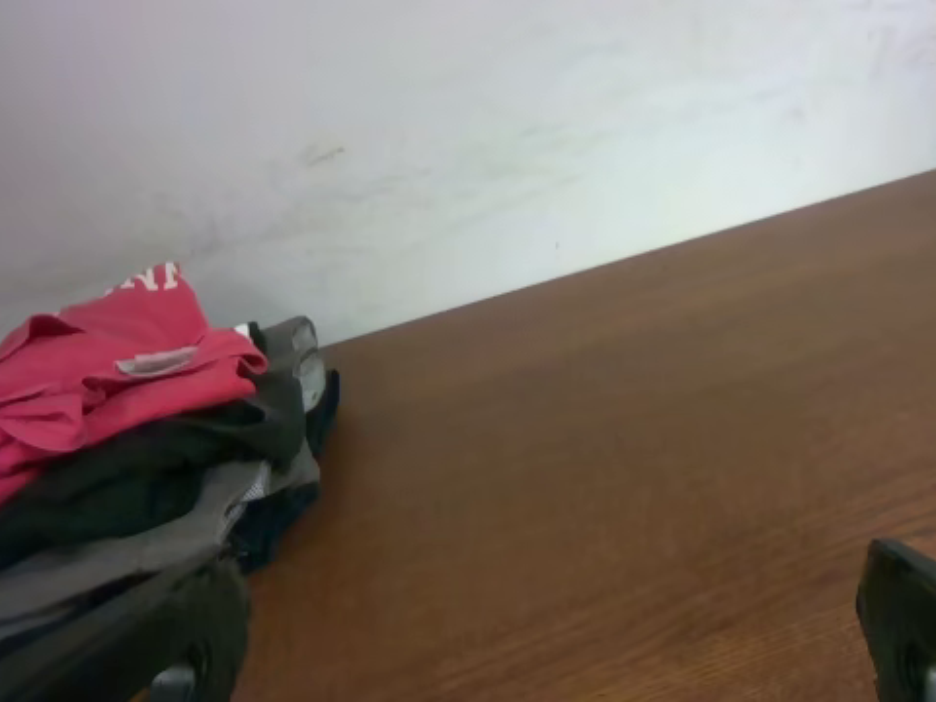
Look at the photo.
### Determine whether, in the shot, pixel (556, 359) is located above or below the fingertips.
Pixel (556, 359) appears above the fingertips in the shot.

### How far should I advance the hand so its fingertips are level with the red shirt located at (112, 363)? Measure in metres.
Still 0.247 metres.

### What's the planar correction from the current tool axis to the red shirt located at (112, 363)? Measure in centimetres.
To line the gripper up with the red shirt located at (112, 363) in its own frame, it should move 25.4 centimetres to the left and 9.1 centimetres down.

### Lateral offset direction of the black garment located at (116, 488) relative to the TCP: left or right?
Hmm, left.

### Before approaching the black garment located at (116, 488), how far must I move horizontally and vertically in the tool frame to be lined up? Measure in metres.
The gripper should go 0.228 metres to the left and 0.134 metres down.

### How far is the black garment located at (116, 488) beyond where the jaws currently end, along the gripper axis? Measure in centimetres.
It's 18.9 centimetres.

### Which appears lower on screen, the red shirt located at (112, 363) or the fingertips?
In the 2D image, the fingertips appear lower than the red shirt located at (112, 363).

